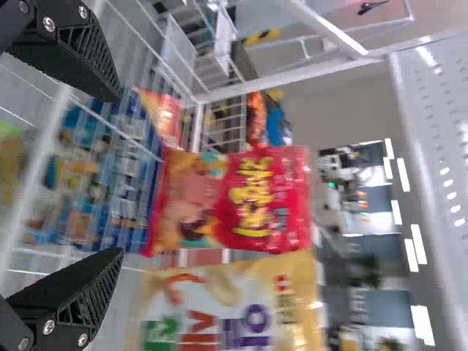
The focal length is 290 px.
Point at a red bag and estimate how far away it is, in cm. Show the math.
Location: (248, 198)
Opposite edges: (154, 201), (309, 199)
Apparent size = sqrt((309 - 154)^2 + (201 - 199)^2) = 155 px
Real size: about 21.6 cm
Depth = focal length * real size / apparent size = 290 * 21.6 / 155 = 40.4 cm
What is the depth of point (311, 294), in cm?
31.1
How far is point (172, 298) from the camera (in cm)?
33.9
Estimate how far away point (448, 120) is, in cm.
37.0
